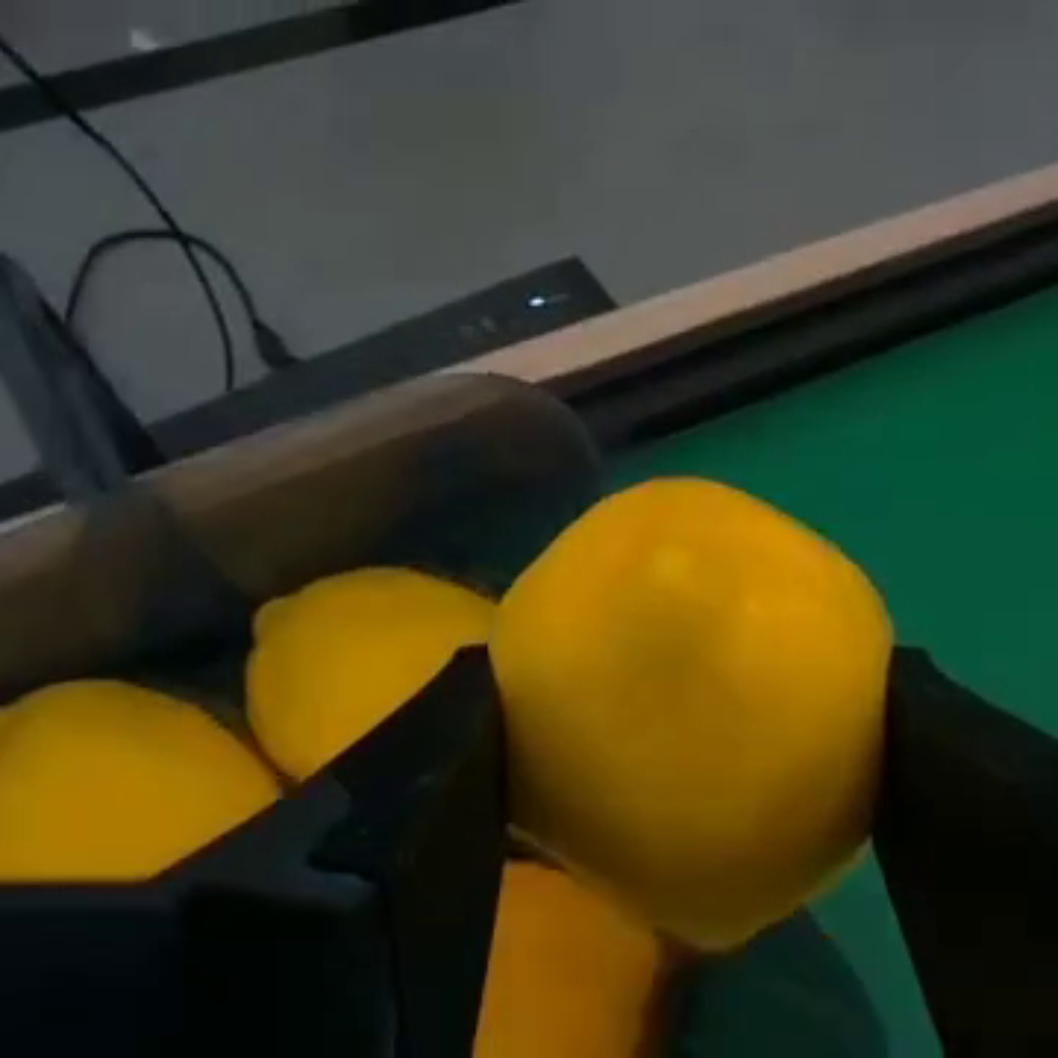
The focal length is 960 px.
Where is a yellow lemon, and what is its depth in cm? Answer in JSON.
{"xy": [695, 627], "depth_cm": 8.9}
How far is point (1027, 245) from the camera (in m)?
0.28
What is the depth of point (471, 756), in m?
0.08
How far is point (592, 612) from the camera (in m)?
0.09
